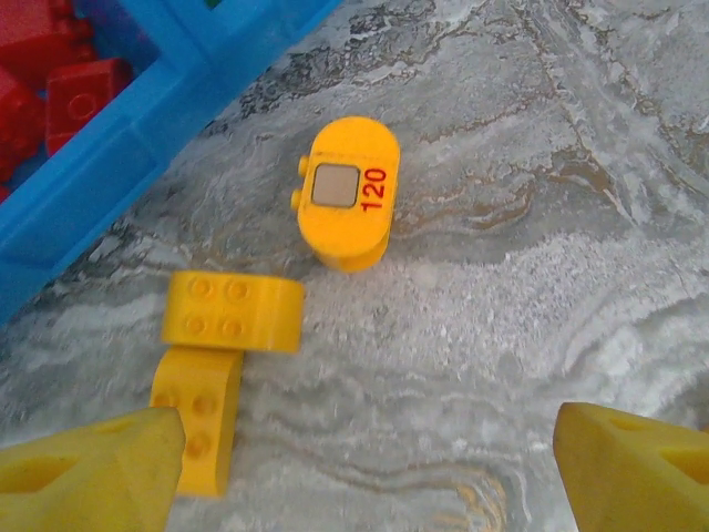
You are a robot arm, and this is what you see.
Determine whether the gripper is lined up with the orange-yellow lego at 343,204 to a tolerance of 8 mm.
a. No
b. Yes
a
How far is it from the fingertips to the blue bin at 195,54?
a. 517 mm
b. 152 mm
c. 229 mm
d. 344 mm
b
Given the gripper's current pointing direction, how far ahead of the fingertips is the orange-yellow lego at 343,204?
a. 23 mm
b. 105 mm
c. 49 mm
b
